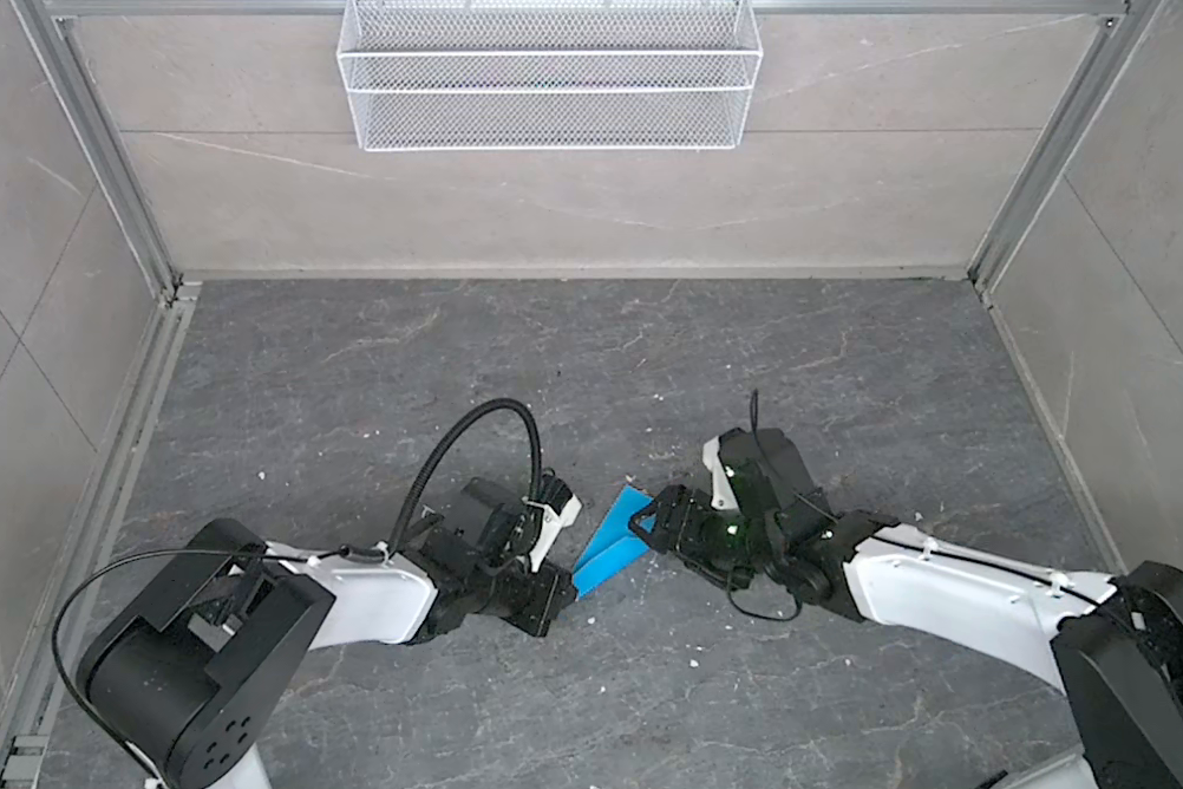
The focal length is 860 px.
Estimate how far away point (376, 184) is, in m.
1.159
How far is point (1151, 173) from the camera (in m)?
0.969
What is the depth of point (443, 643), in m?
0.896
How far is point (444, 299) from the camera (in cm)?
121.2
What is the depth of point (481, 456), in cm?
104.4
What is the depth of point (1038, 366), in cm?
118.4
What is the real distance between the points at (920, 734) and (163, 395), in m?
0.954
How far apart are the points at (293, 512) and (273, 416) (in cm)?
14.7
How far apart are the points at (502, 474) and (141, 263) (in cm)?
61.6
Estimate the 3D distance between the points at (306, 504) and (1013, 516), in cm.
81.9
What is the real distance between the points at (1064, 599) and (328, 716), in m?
0.653
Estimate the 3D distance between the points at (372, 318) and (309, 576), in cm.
70.2
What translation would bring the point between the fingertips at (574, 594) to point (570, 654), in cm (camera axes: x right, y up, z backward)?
-0.5, -5.3, 3.2
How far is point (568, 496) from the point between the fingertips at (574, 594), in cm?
12.6
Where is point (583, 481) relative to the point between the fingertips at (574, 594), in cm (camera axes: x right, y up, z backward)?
1.5, 10.6, -9.8
